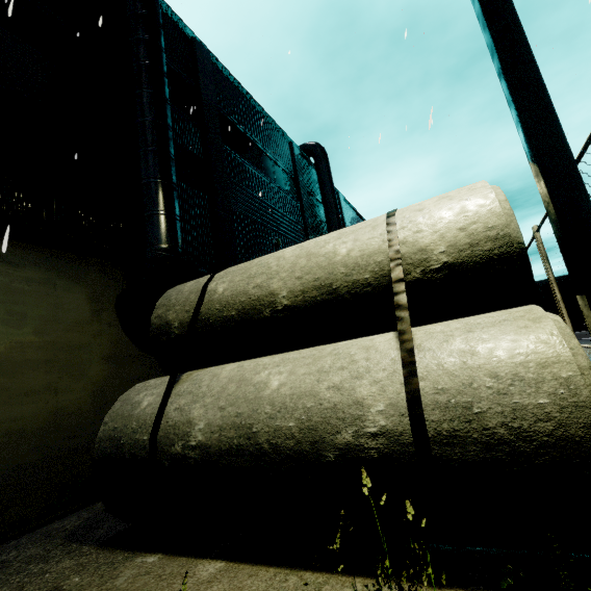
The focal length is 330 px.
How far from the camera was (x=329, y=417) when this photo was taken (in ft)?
10.2

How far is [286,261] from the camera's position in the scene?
4.86 metres

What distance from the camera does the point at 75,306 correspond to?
692cm

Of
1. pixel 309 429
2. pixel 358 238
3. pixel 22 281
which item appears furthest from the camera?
pixel 22 281

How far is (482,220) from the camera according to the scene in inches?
141

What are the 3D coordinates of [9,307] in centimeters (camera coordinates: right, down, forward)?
(-498, 20, 595)

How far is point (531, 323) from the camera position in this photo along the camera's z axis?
2.78 m

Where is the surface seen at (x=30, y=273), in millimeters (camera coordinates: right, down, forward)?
(-4944, -424, 6348)

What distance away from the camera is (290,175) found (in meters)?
19.3

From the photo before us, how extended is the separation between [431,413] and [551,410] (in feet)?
2.66

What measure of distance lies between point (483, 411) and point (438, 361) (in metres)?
0.52

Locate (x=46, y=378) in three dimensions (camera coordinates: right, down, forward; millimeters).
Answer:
(-4506, 1495, 6174)

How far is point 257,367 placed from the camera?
4121mm

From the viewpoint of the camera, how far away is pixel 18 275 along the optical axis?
617cm

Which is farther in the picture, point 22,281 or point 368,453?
point 22,281

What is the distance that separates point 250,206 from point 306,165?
9.65 meters

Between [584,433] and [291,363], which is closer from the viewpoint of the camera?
[584,433]

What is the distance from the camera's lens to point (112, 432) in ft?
14.9

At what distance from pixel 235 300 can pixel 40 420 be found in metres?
4.23

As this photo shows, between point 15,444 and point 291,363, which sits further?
point 15,444

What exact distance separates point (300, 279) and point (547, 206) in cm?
294

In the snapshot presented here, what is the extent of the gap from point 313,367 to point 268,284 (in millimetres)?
1635

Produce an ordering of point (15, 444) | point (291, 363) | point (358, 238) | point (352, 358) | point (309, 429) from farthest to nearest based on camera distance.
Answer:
point (15, 444) > point (358, 238) > point (291, 363) > point (352, 358) > point (309, 429)
